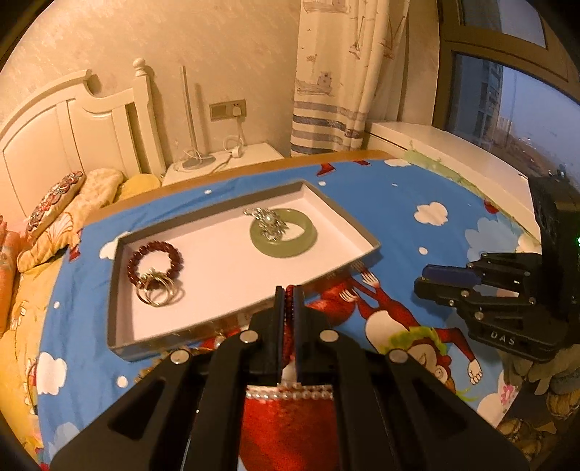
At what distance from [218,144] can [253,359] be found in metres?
1.109

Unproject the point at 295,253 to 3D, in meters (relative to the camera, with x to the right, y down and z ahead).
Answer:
(0.008, 0.018, 0.257)

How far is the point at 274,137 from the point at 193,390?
1181 mm

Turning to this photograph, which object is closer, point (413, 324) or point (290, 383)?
point (290, 383)

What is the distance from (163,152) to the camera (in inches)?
35.76

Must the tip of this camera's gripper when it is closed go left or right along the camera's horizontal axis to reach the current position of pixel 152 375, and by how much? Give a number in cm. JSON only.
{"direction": "left", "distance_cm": 4.6}

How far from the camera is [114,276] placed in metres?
0.198

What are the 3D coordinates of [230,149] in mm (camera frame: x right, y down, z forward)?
(-287, -441, 1016)

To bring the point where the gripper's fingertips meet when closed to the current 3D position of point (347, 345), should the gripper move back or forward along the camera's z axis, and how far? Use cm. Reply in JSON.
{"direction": "back", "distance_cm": 5.7}

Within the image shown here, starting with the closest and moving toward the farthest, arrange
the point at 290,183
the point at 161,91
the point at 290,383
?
the point at 290,383, the point at 290,183, the point at 161,91

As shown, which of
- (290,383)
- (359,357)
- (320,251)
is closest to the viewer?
(359,357)

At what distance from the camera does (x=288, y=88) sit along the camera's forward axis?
0.941 m

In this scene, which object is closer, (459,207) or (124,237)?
(124,237)

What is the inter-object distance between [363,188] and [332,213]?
12.8cm

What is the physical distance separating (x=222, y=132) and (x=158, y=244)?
0.896m

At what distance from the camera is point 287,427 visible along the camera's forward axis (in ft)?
0.400

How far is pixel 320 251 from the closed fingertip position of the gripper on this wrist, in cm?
13.8

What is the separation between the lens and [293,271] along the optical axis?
0.793 ft

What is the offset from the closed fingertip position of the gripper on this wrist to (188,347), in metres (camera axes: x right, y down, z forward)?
(-0.090, 0.064, 0.039)

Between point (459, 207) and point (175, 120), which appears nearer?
point (459, 207)

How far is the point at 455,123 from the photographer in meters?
0.678

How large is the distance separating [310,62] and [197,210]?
738 mm

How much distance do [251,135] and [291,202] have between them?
2.802 feet

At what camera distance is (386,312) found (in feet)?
0.651

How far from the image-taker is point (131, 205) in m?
0.363

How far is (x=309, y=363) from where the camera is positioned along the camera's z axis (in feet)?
0.230

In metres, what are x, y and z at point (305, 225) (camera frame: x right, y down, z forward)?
(0.021, -0.016, 0.275)
